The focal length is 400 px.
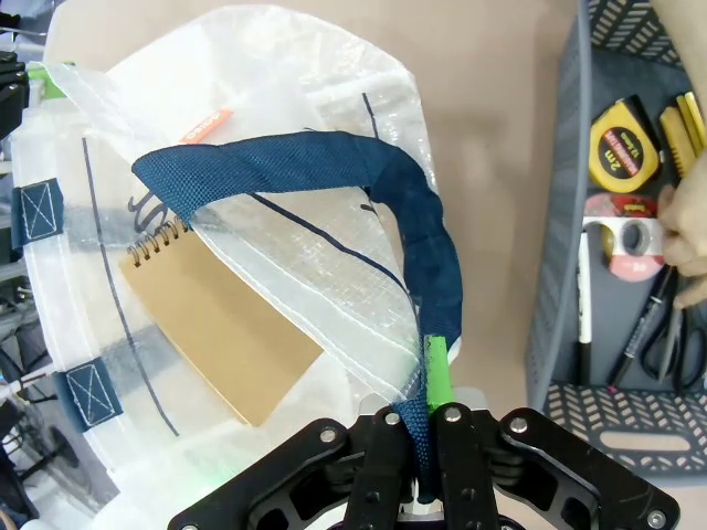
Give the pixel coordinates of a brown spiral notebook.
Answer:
(221, 321)

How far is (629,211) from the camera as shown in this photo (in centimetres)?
25.4

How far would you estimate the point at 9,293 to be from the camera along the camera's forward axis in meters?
1.486

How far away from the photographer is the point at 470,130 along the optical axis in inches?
11.54

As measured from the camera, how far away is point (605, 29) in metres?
0.199

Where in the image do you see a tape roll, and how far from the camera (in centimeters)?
[630, 236], 25.4 centimeters

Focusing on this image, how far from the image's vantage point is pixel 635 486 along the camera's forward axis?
0.065 meters

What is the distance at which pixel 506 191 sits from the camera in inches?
11.68

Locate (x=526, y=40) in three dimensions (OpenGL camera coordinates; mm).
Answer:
(137, 186, -261)

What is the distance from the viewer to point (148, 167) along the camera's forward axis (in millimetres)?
114

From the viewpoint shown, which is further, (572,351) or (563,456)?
(572,351)

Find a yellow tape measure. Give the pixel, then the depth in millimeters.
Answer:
(623, 144), 243 millimeters

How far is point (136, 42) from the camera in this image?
35.4 centimetres

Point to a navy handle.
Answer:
(413, 221)

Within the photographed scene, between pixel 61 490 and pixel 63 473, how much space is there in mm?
170

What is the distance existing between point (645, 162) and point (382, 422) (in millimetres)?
284

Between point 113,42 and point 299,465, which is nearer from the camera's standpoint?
point 299,465

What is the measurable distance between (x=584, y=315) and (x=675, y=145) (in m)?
0.160

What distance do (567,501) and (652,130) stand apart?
11.51 inches

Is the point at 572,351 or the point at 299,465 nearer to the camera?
the point at 299,465

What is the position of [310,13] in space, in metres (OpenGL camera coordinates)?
(-0.039, 0.229, -0.301)
